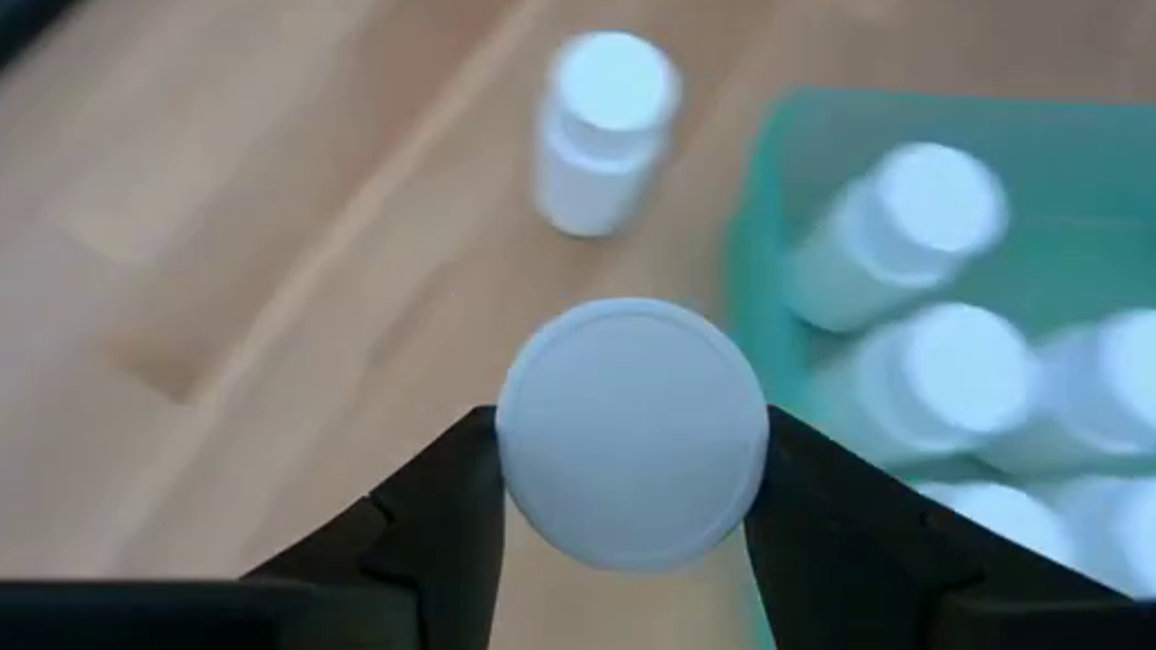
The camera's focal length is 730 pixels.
Ignore everything else; how wide is the bottle at column 915, row 217? Answer in cm. -> 3.9 centimetres.
Ignore everything else; how wide is the cap at column 631, row 414? Answer in cm. -> 3.4 centimetres.
How much length does the bottle at column 915, row 217 have? Answer in cm. -> 7.4 centimetres.
Out of the bottle at column 915, row 217 and the cap at column 631, row 414, which is closer in? -> The cap.
